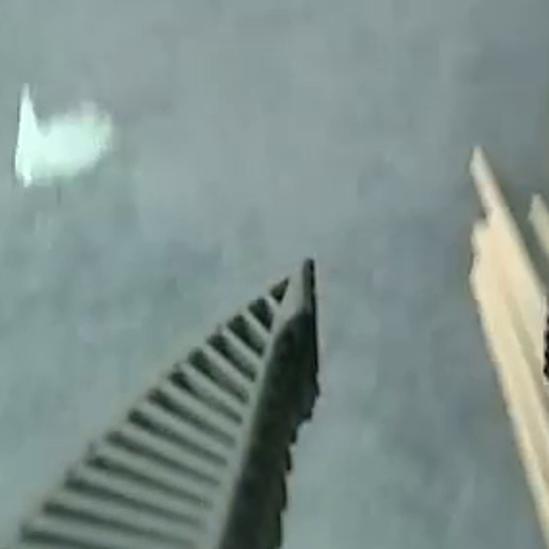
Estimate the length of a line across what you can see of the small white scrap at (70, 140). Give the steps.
Physical span ~ 4.0 cm
Endpoints: (17, 135), (113, 144)
Span in pixels = sqrt((113 - 17)**2 + (144 - 135)**2) = 96 px
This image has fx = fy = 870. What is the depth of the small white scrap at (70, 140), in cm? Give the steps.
Distance from the camera = focal length * physical span / span in pixels = 870 * 4.0 / 96 = 36.2 cm
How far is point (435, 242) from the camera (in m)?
0.332
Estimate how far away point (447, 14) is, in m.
0.359
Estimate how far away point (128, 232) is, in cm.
34.0
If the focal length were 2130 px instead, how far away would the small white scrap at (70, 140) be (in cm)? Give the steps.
Distance from the camera = focal length * physical span / span in pixels = 2130 * 4.0 / 96 = 88.8 cm
